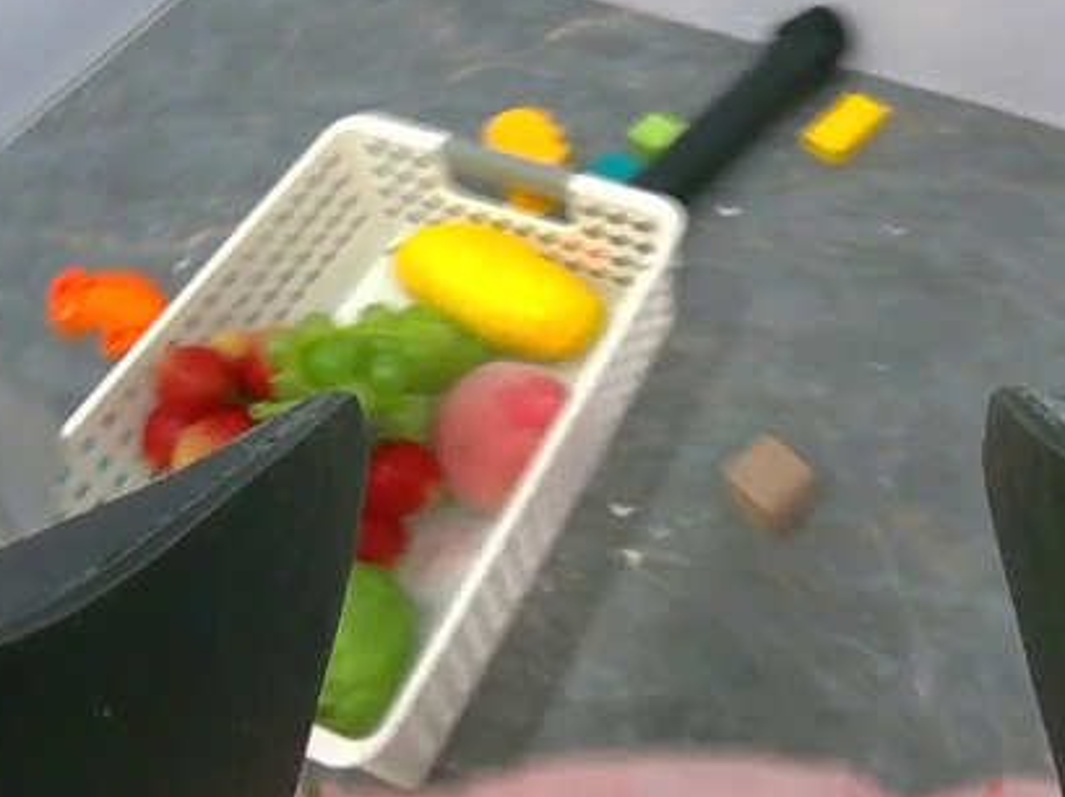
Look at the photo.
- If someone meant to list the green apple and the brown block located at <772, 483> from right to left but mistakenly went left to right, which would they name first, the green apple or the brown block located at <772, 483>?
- The green apple
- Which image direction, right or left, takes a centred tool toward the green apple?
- Left
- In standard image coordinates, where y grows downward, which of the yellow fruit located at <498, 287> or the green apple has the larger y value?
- The green apple
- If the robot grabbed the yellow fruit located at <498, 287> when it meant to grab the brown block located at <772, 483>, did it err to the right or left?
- Left
